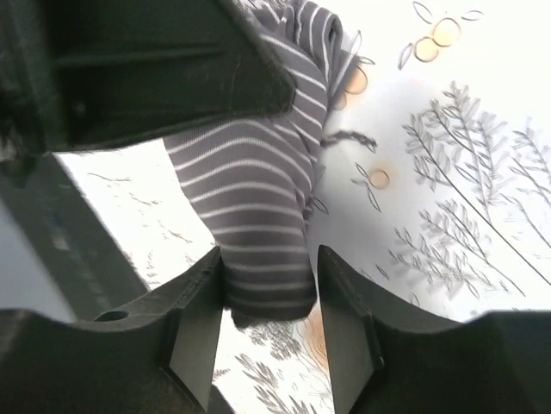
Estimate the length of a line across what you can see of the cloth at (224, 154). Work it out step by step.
Real size ≈ 6.0 cm
Edges: (164, 144), (313, 169)
Size in the image = √((313 - 164)² + (169 - 144)²) = 151 px
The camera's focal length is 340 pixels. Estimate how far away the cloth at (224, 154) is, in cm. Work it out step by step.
Depth = focal length × real size / size in the image = 340 × 6.0 / 151 = 13.5 cm
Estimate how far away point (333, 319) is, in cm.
11.1
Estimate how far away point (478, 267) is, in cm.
13.4
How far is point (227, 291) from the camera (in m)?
0.132
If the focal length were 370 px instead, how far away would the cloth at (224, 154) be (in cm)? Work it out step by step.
Depth = focal length × real size / size in the image = 370 × 6.0 / 151 = 14.7 cm
